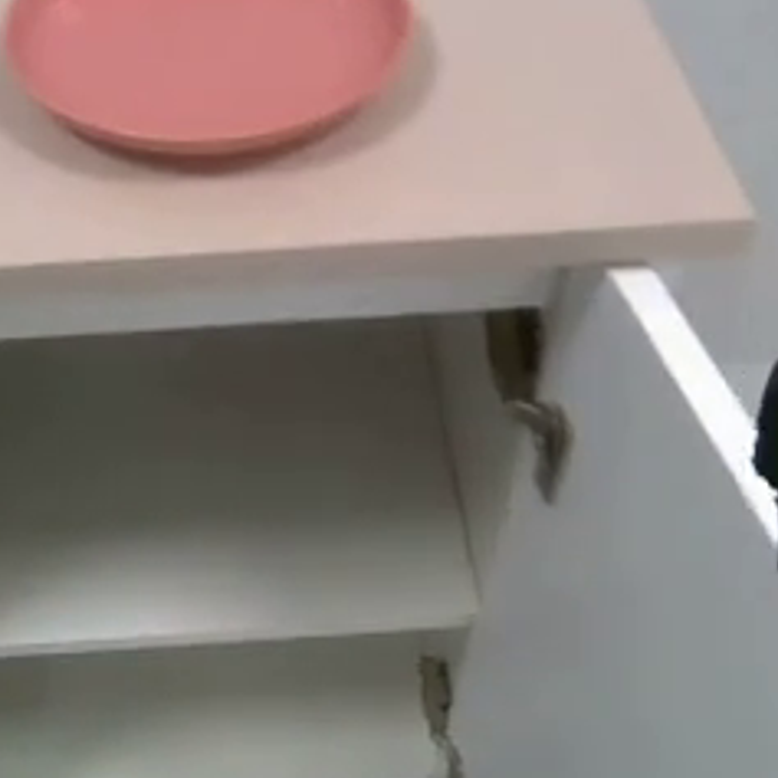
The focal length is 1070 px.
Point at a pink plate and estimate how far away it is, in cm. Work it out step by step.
Location: (211, 27)
Edges: (8, 34), (408, 34)
Span in the image = 408 - 8 = 400 px
Actual span ≈ 16.7 cm
Distance from the camera = focal length * actual span / span in the image = 1070 * 16.7 / 400 = 44.7 cm
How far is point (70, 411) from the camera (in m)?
0.801
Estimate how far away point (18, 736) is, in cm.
92.4
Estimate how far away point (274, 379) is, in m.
0.816
